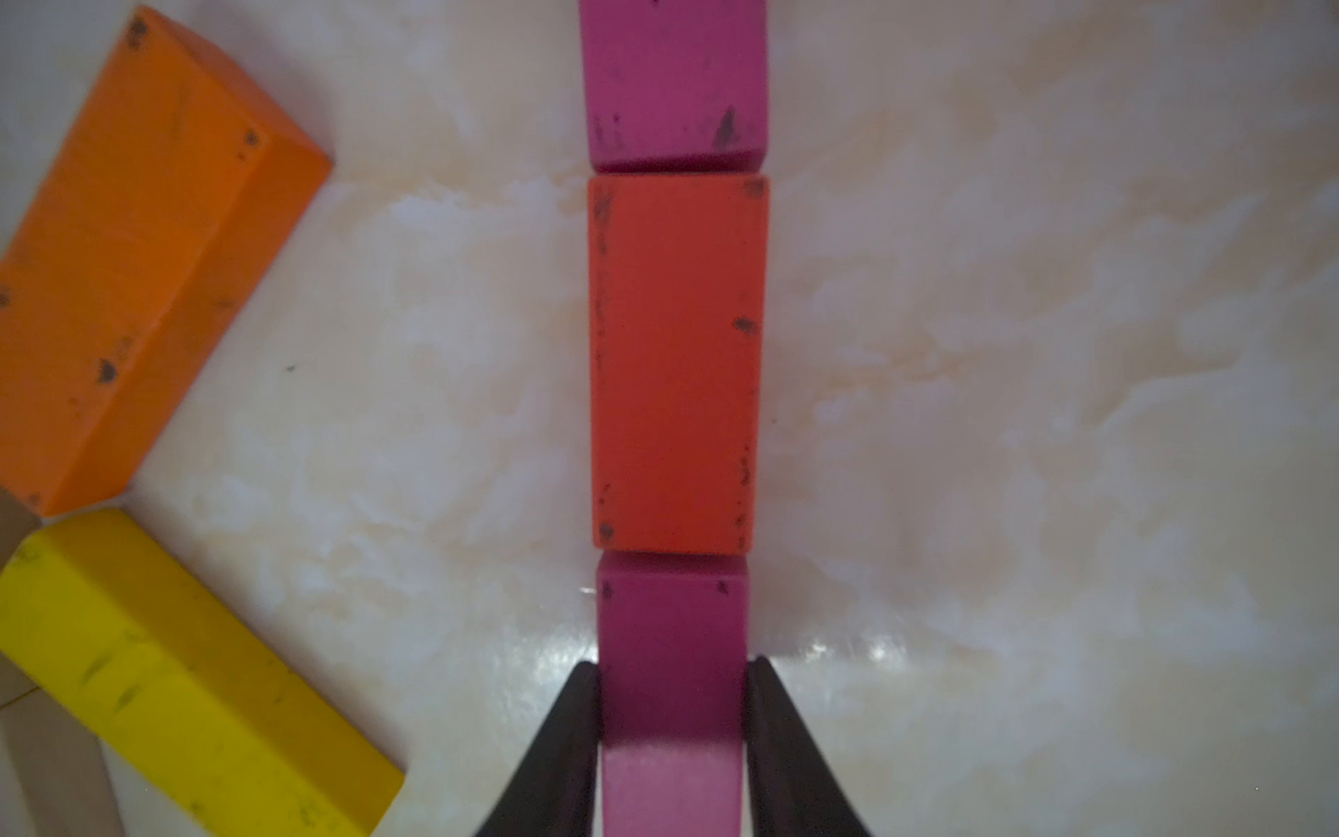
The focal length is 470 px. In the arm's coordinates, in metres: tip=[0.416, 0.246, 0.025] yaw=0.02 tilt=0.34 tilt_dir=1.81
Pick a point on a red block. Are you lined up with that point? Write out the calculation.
Red block: at (678, 362)
Where the gripper would land: (666, 687)
Gap right in the picture ≈ 0.002 m
Gap up in the picture ≈ 0.061 m
Picture right, in the arm's axes = (cos(yaw), sin(yaw)) = (cos(0.02), sin(0.02)) = (1.000, 0.020)
Picture up, in the arm's axes = (-sin(yaw), cos(yaw)) = (-0.020, 1.000)
Move = gap right · picture right + gap up · picture up = 0.002 · (1.000, 0.020) + 0.061 · (-0.020, 1.000) = (0.001, 0.061) m
New position = tip + move = (0.416, 0.246) + (0.001, 0.061) = (0.417, 0.307) m
Length of the move = √(0.001² + 0.061²) = 0.061 m
Lined up (within 0.02 m)? 0.061 ≥ 0.02, so no
